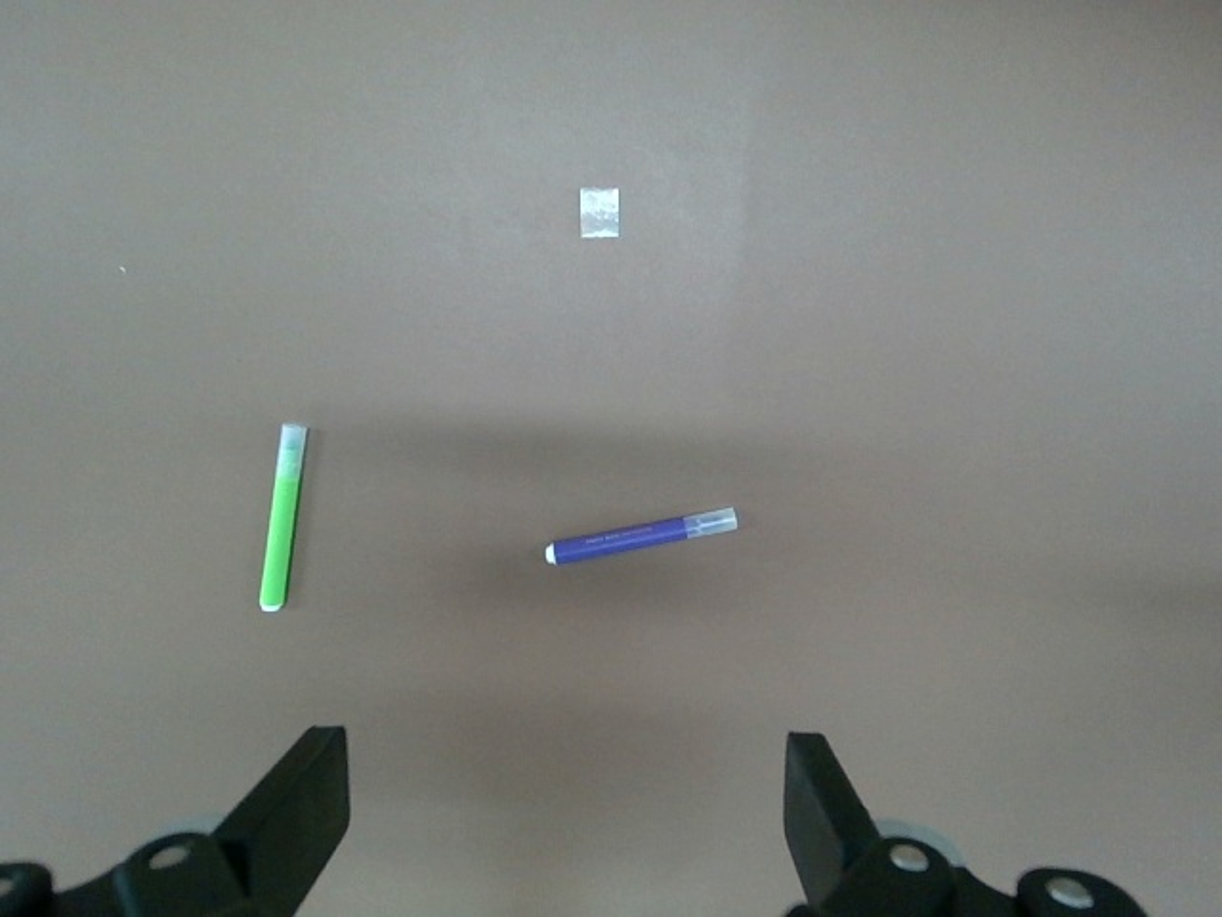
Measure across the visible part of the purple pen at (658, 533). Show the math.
Actual size ≈ 13.4 cm
Endpoints: (547, 555), (737, 519)
Apparent size = √((737 − 547)² + (555 − 519)²) = 193 px
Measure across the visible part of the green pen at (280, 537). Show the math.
Actual size ≈ 13.4 cm
Endpoints: (271, 611), (294, 425)
Apparent size = √((294 − 271)² + (611 − 425)²) = 187 px
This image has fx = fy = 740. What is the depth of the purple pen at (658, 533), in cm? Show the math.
Depth = focal length × actual size ÷ apparent size = 740 × 13.4 ÷ 193 = 51.4 cm
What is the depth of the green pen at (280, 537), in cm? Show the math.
Depth = focal length × actual size ÷ apparent size = 740 × 13.4 ÷ 187 = 53.0 cm
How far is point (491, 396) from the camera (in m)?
0.496
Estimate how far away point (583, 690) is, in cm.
54.2
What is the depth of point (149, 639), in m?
0.528
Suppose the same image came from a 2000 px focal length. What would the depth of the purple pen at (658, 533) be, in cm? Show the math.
Depth = focal length × actual size ÷ apparent size = 2000 × 13.4 ÷ 193 = 138.9 cm
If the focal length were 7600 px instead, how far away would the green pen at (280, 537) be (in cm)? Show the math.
Depth = focal length × actual size ÷ apparent size = 7600 × 13.4 ÷ 187 = 544.6 cm
